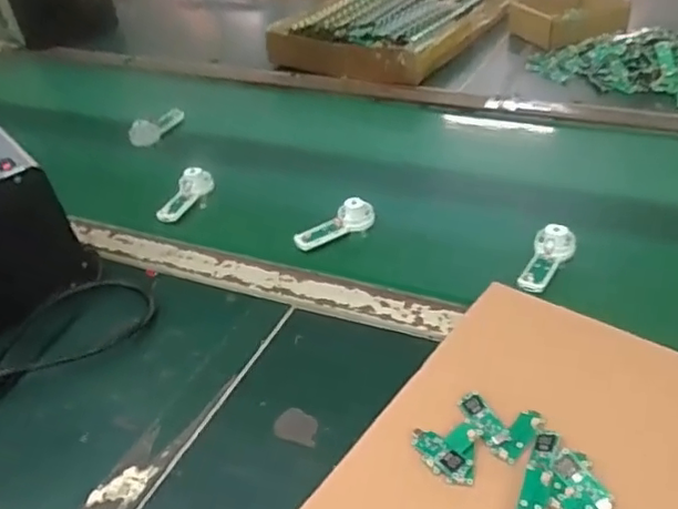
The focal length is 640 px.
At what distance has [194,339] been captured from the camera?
2.000ft

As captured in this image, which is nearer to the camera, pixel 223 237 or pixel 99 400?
pixel 99 400

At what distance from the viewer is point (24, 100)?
1306 millimetres

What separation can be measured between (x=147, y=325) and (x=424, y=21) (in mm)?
689

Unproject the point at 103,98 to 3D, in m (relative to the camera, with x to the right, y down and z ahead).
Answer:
(-0.423, -0.282, 1.224)

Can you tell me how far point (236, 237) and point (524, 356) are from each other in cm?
42.6

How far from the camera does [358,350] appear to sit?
1.876ft

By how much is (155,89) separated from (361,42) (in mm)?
379

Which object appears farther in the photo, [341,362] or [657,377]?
[341,362]

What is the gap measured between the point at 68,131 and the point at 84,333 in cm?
75.9

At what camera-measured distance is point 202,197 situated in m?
0.812

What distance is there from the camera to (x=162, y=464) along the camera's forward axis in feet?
1.671

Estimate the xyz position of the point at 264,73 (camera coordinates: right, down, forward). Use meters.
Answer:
(-0.120, -0.295, 1.081)

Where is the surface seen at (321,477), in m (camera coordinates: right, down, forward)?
(-0.012, 0.167, 0.473)

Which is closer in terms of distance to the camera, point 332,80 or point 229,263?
point 229,263

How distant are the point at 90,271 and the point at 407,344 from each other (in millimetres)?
337

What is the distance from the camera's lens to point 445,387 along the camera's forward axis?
51.9cm

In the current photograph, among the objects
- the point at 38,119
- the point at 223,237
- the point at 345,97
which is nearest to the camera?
the point at 223,237

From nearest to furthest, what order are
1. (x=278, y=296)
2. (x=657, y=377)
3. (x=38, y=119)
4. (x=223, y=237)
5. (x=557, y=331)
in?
(x=657, y=377)
(x=557, y=331)
(x=278, y=296)
(x=223, y=237)
(x=38, y=119)

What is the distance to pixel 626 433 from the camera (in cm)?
45.3

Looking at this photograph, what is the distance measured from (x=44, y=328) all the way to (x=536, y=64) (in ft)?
2.595

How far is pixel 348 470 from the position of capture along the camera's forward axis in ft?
1.543

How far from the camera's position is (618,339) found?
0.511m
